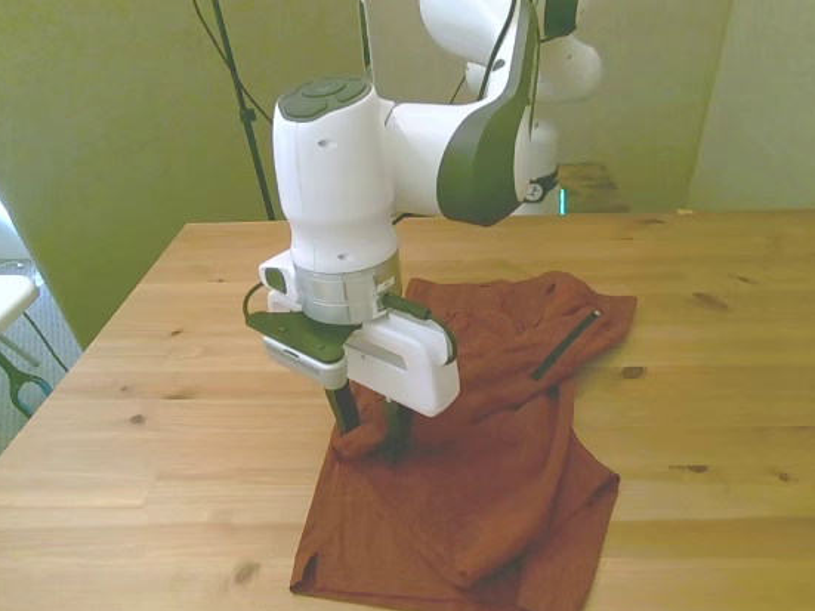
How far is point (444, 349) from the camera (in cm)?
45.0
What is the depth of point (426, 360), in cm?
44.8
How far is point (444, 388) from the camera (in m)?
0.469
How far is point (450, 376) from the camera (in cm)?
47.3
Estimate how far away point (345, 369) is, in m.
0.522
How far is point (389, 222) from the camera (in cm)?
46.1
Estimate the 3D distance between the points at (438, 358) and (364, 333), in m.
0.068
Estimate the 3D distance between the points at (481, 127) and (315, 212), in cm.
14.1
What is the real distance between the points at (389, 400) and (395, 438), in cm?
4.7
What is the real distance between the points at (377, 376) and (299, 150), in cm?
20.1
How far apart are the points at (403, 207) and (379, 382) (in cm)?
15.0
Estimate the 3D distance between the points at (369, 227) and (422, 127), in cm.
9.5
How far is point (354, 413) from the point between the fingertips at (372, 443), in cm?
3.6
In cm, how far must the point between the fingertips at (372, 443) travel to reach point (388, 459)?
3.6
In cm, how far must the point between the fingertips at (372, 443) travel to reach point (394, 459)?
3.9
